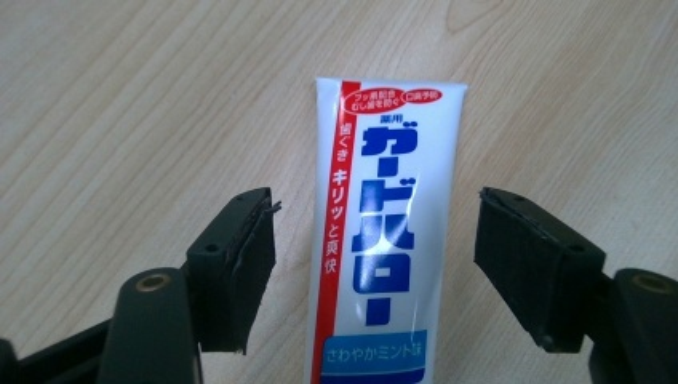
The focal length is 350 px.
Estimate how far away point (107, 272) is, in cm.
14.2
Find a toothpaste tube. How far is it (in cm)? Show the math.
Location: (387, 120)
Opposite edges: (315, 230), (445, 236)
Apparent size = sqrt((445 - 315)^2 + (236 - 230)^2) = 130 px
Physical size: about 4.5 cm
Depth = focal length * physical size / apparent size = 350 * 4.5 / 130 = 12.1 cm
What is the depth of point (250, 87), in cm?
15.3
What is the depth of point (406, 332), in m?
0.108
